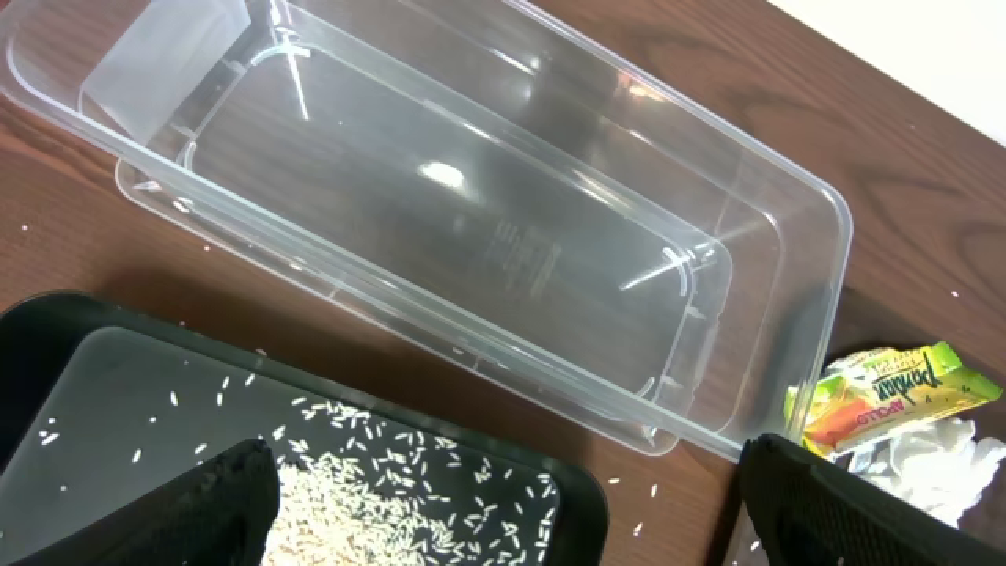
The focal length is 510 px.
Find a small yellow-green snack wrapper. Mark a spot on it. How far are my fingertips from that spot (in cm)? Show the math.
Where the fingertips would meet: at (502, 465), depth ≈ 9.5 cm
Small yellow-green snack wrapper: at (888, 390), depth ≈ 32.0 cm
Ahead = object depth - fingertip depth = 32.0 - 9.5 = 22.5 cm
Right of the fingertips ≈ 24.3 cm
Down from the fingertips ≈ 3.3 cm
Distance = √(ahead² + right² + down²) = √(22.5² + 24.3² + 3.3²) = 33.3 cm
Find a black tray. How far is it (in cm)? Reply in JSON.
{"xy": [47, 324], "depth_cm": 21.8}
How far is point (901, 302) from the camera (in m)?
0.355
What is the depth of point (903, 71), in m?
0.394
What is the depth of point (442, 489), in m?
0.258
